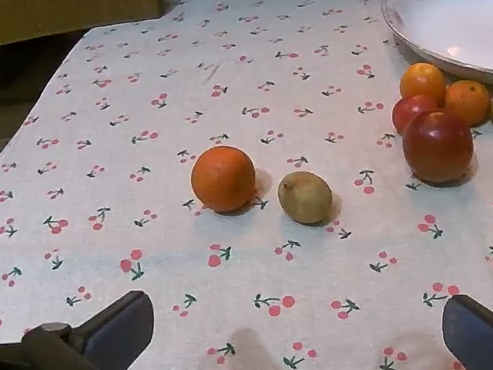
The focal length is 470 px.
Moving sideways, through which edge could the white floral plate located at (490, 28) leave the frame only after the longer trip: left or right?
Left.
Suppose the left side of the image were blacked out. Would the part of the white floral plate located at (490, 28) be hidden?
No.
